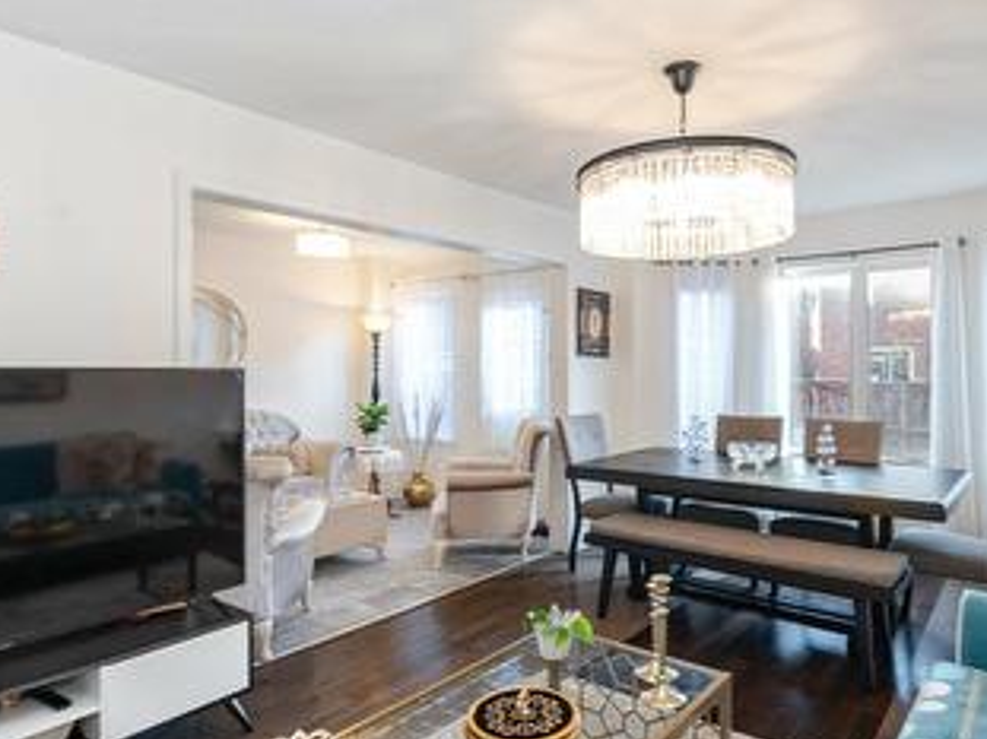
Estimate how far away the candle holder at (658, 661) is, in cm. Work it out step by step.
Endpoints: (651, 575), (670, 711)
Real span ~ 39.0 cm
Apparent span = sqrt((670 - 651)**2 + (711 - 575)**2) = 137 px
Focal length ~ 650 px
Depth = focal length * real span / apparent span = 650 * 39.0 / 137 = 185.0 cm
